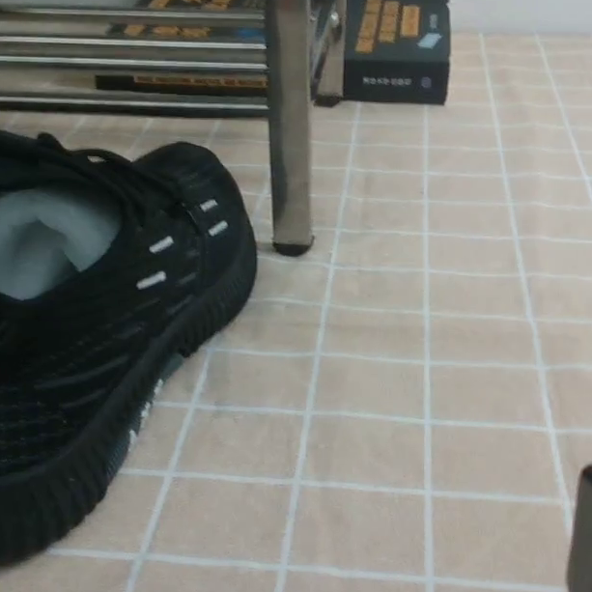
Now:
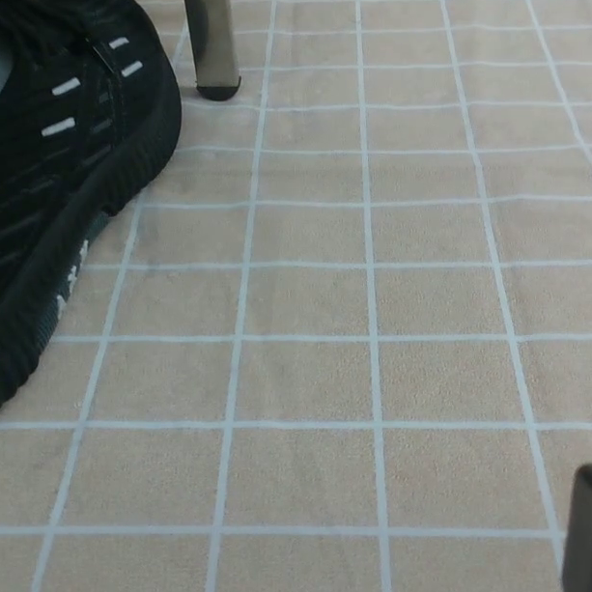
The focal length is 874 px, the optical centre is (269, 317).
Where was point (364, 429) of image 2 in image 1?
[416, 583]
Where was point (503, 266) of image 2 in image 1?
[558, 431]
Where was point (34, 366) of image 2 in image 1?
[102, 496]
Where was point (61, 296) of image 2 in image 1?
[133, 431]
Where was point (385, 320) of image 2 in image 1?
[440, 475]
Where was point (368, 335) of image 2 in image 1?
[423, 489]
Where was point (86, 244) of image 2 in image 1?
[160, 383]
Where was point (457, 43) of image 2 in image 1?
[517, 218]
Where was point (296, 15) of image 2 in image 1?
[366, 184]
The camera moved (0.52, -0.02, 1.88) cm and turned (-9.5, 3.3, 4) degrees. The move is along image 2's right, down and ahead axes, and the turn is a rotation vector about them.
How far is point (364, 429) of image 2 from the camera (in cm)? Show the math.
Match in image 1: (416, 583)
Lens distortion: small
Corrected for the turn = (416, 583) rotated by (9.5, -3.3, -4) degrees = (373, 421)
Parallax in x = 373 − 364 = 9 px, too small to triangulate
Estimated depth ≈ 29.0 cm
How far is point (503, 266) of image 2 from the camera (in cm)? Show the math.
Match in image 1: (558, 431)
Lens distortion: small
Corrected for the turn = (558, 431) rotated by (9.5, -3.3, -4) degrees = (504, 267)
Parallax in x = 504 − 503 = 1 px, too small to triangulate
Estimated depth ≈ 34.4 cm
